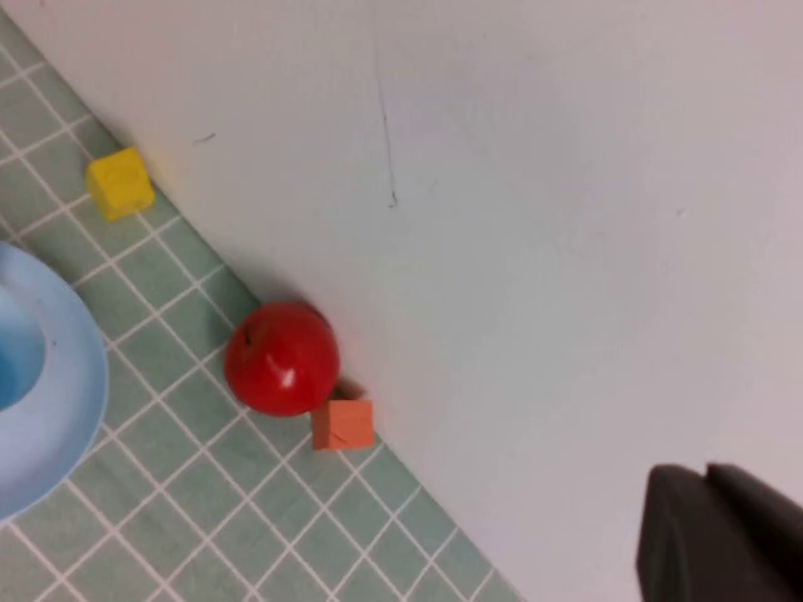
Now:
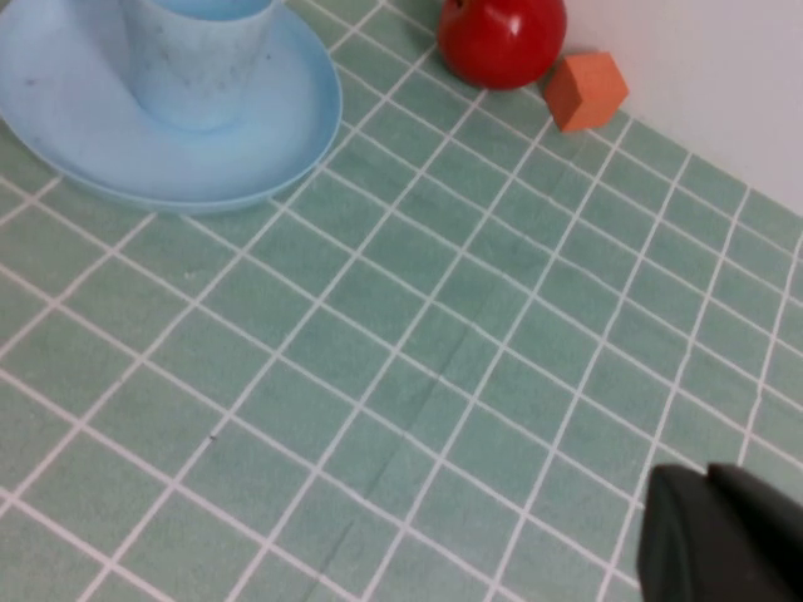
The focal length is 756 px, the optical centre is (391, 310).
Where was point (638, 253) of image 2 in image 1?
[330, 592]
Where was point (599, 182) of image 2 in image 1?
[325, 510]
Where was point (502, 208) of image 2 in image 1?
[224, 534]
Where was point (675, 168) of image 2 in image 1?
[401, 500]
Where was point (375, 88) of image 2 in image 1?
[151, 386]
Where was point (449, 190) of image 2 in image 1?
[181, 510]
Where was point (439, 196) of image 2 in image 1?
[168, 517]
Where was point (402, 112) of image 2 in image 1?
[168, 416]
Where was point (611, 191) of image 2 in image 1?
[333, 521]
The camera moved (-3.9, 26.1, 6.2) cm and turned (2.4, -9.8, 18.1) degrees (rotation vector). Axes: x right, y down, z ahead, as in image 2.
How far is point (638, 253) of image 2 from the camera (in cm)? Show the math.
Match in image 1: (330, 592)
Lens distortion: small
Corrected for the turn = (330, 592) rotated by (-2.4, 9.8, -18.1) degrees = (556, 616)
Parallax in y = 616 − 253 = 363 px
Pixels from centre = 616 − 310 = 306 px
Depth = (focal length × move down − pixels from centre × move ahead) / parallax = (756 × 26.1 − 306 × 6.2) / 363 = (19731.6 − 1897.2) / 363 = 17834.4 / 363 = 49.1 cm
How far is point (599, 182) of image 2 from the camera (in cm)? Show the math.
Match in image 1: (325, 510)
Lens distortion: small
Corrected for the turn = (325, 510) rotated by (-2.4, 9.8, -18.1) degrees = (524, 536)
Parallax in y = 536 − 182 = 354 px
Pixels from centre = 536 − 310 = 226 px
Depth = (focal length × move down − pixels from centre × move ahead) / parallax = (756 × 26.1 − 226 × 6.2) / 354 = (19731.6 − 1401.2) / 354 = 18330.4 / 354 = 51.8 cm
